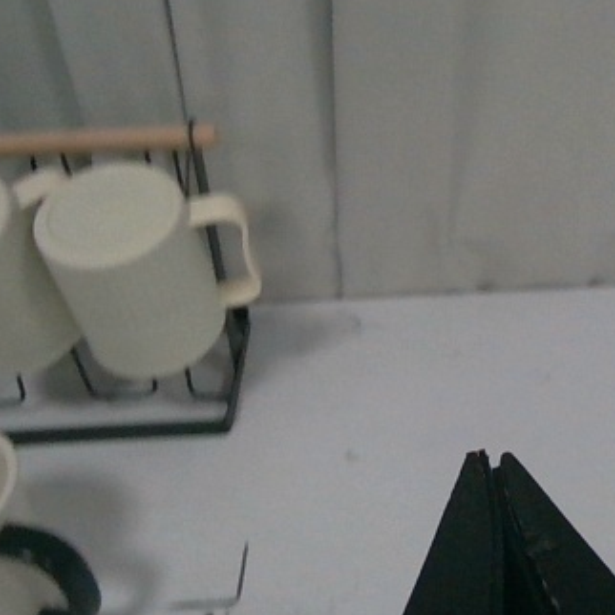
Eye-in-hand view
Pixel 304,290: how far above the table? 1.5 centimeters
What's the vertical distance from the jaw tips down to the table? 25.1 centimeters
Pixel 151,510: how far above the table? 0.0 centimeters
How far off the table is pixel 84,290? 12.9 centimeters
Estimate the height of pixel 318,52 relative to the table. 20.5 centimeters
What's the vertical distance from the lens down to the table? 32.4 centimeters
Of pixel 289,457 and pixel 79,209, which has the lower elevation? pixel 289,457
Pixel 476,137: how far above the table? 14.3 centimeters
